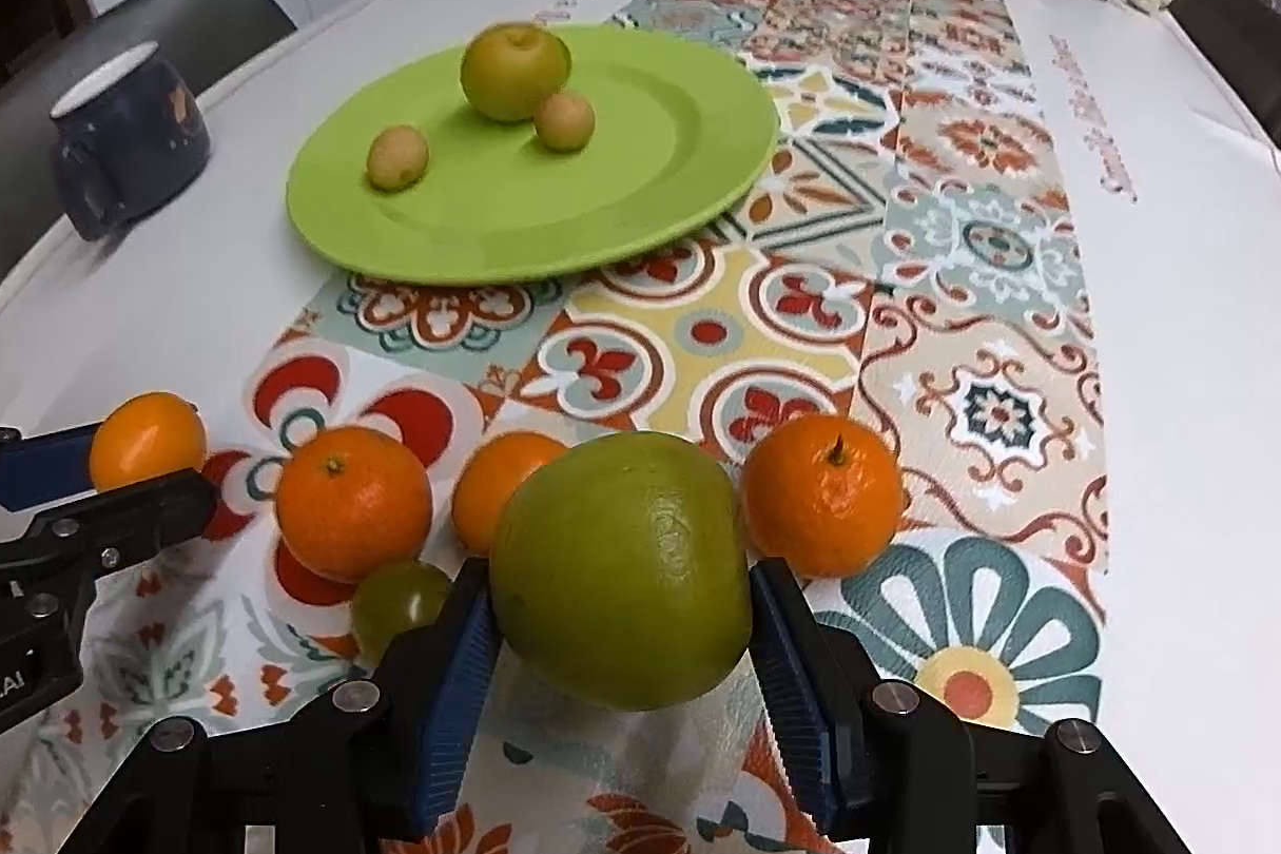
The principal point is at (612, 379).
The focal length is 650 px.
1. in camera coordinates (x right, y down, z forward), what is the position of the dark blue mug? use centimetres.
[-26.7, -13.7, 25.8]
